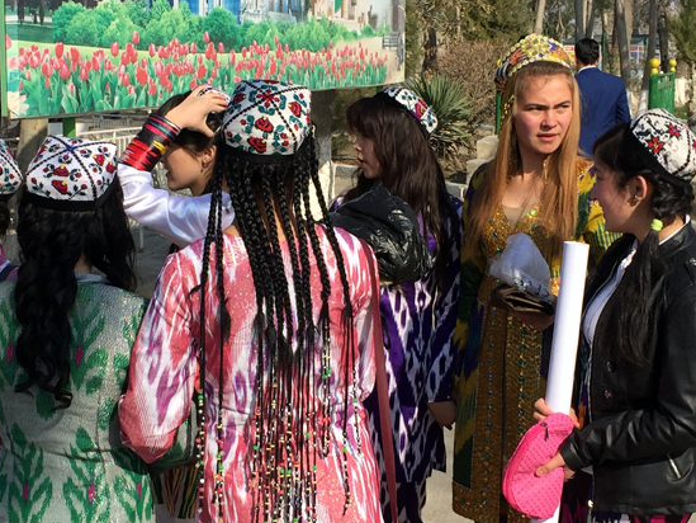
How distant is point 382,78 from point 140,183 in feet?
28.9

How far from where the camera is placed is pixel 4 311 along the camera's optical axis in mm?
2120

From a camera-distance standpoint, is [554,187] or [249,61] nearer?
[554,187]

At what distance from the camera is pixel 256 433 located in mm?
2130

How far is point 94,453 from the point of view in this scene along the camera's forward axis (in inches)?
84.3

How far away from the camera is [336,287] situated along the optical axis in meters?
2.18

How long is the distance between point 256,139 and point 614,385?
3.52ft

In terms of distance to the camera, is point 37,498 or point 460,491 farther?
point 460,491

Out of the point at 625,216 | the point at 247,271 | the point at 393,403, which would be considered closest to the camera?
the point at 247,271

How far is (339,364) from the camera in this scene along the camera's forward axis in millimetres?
2216

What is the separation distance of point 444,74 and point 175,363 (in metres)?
16.5

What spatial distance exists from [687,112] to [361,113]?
16.1 m

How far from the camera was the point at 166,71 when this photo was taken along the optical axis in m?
5.89

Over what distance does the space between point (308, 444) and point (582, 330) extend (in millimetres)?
869

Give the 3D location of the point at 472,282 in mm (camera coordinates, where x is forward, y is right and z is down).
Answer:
(3222, 392, 66)

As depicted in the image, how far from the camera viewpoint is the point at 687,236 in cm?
246

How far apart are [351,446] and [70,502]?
2.03 feet

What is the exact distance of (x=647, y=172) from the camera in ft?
8.06

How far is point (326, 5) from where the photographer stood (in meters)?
9.23

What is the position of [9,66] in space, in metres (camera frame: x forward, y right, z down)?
(4.35, -1.48, -0.85)

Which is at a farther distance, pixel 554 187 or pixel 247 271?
pixel 554 187

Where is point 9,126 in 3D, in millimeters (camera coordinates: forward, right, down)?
(13220, -4507, -1799)

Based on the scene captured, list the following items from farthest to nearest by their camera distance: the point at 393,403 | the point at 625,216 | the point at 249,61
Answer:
1. the point at 249,61
2. the point at 393,403
3. the point at 625,216
